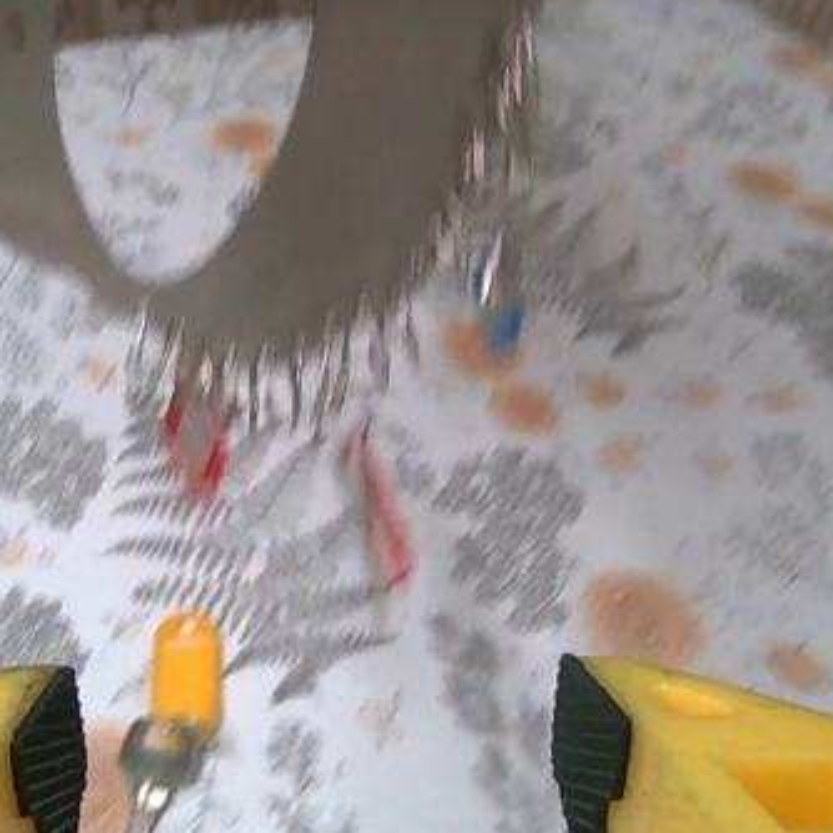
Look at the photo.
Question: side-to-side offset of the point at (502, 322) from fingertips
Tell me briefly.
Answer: Close to 95 mm right.

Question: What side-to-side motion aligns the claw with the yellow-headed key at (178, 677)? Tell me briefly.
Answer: Close to 42 mm left.

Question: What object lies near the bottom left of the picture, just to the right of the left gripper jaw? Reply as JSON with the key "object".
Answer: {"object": "key with a yellow-orange tag"}

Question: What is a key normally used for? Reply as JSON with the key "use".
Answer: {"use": "opening and closing a lock"}

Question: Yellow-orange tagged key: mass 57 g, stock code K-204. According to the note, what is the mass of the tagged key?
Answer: 57 g

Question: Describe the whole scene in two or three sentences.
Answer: Two yellow gripper jaws with black ridged pads reach in from the bottom corners over a white surface patterned with grey leaves and orange-brown spots. A key with a yellow-orange tag lies near the lower left, with blurry red and blue items further away. A large grey curved object with a rounded opening and a jagged or fringed edge fills much of the top.

